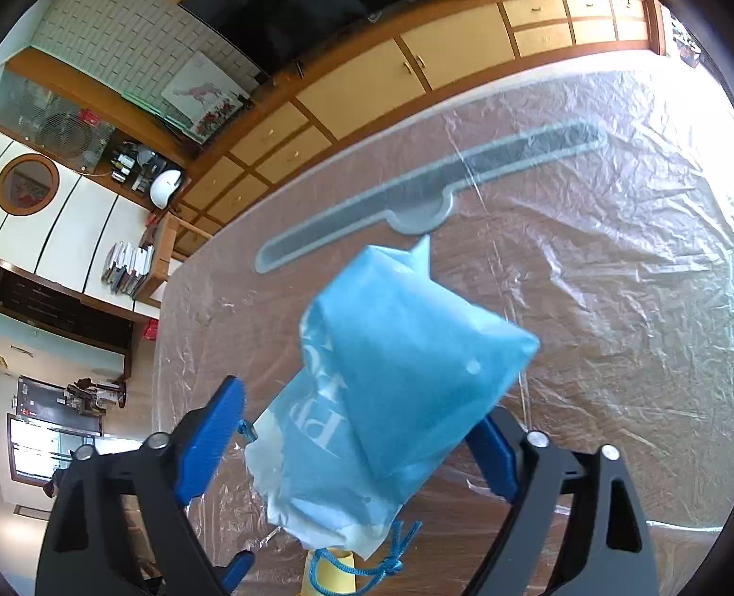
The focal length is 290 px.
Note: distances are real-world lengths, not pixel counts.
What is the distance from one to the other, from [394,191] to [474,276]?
7.8cm

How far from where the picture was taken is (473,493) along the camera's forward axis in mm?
99

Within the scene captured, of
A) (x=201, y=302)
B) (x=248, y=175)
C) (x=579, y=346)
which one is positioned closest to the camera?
(x=579, y=346)

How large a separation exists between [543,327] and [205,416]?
0.137m

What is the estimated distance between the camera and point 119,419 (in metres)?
2.303

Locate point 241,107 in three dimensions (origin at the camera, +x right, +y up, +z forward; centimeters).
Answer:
(-68.9, 108.9, 127.8)

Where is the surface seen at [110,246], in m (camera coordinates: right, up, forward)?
(-1.651, 0.353, 1.324)

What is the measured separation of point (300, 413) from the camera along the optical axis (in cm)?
9.2

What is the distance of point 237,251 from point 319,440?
21.0 centimetres

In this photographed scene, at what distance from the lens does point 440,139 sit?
169 mm

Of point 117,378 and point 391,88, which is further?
point 117,378

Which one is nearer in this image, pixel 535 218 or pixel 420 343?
pixel 420 343

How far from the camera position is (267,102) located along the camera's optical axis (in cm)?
117.3

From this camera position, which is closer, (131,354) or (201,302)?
(201,302)

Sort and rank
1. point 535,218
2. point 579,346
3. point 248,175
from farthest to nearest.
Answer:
point 248,175, point 535,218, point 579,346

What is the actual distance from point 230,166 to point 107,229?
0.997 meters

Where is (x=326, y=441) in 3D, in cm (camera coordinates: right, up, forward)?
(-1.3, -4.6, 8.5)

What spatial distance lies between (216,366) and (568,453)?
0.770ft

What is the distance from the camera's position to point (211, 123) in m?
1.300

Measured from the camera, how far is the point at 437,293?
3.12 inches

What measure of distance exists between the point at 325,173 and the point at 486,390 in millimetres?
205

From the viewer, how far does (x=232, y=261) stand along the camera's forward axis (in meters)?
0.244

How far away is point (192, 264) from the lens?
0.291m
